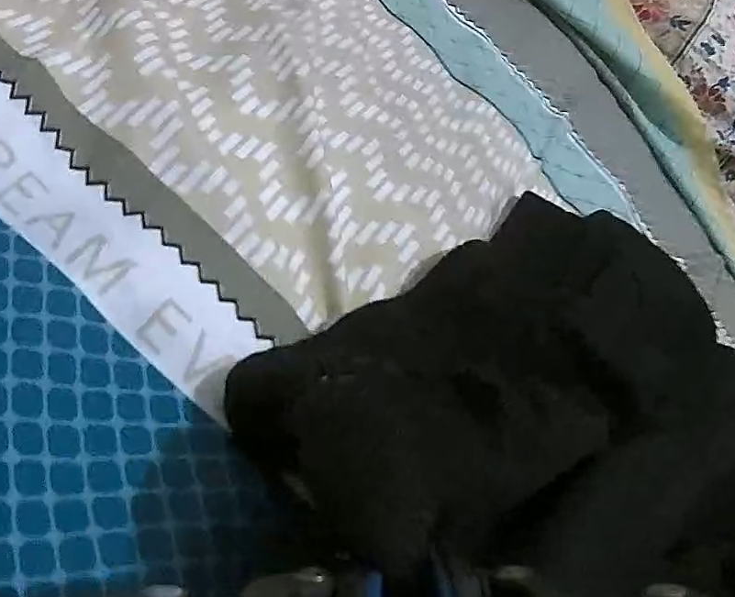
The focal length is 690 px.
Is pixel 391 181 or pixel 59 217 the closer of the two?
pixel 59 217

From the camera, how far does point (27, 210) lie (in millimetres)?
202

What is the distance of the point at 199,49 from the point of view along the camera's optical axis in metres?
0.288

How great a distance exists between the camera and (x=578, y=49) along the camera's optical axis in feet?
1.909

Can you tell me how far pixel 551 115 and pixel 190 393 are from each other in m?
0.393

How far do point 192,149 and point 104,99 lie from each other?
0.041 metres

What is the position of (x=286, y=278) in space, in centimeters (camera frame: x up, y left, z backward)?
(0.8, 3.0, -25.2)

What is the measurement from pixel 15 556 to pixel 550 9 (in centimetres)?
59.6

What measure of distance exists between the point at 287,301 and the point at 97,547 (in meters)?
0.113

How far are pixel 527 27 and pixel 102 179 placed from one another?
0.440 metres

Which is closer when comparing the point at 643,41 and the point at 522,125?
the point at 522,125

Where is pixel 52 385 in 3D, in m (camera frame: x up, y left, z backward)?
(-0.023, 0.091, -0.181)

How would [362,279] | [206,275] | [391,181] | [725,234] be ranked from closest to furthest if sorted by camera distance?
[206,275]
[362,279]
[391,181]
[725,234]

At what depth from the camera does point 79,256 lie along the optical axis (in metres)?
0.205

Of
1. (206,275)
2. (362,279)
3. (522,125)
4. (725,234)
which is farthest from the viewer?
(725,234)

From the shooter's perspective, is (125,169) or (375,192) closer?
(125,169)

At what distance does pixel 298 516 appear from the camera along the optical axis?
0.207 m

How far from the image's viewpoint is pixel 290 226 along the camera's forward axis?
266 millimetres

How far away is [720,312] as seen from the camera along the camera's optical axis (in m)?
0.544

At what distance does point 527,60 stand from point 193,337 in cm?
41.1

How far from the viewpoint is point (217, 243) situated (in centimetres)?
23.9

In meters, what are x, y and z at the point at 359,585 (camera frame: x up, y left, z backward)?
(-0.046, 0.002, -0.102)

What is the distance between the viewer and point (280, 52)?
1.027 ft
